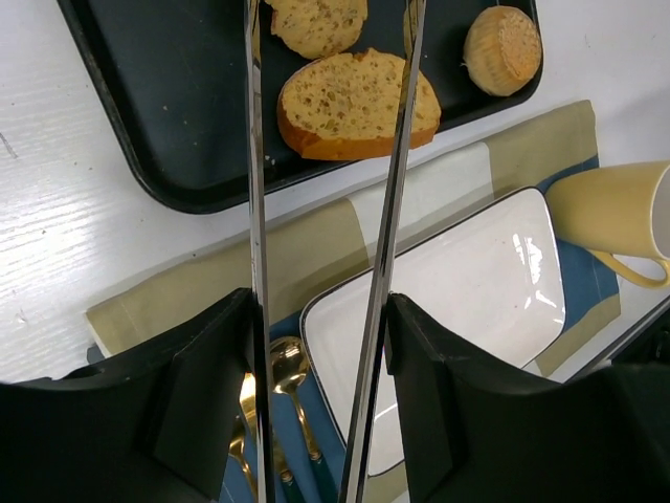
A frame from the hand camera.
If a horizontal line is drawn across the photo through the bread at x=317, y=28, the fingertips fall below it.
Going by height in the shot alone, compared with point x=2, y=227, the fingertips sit lower.
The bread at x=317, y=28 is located 190 millimetres from the end effector's fingertips.
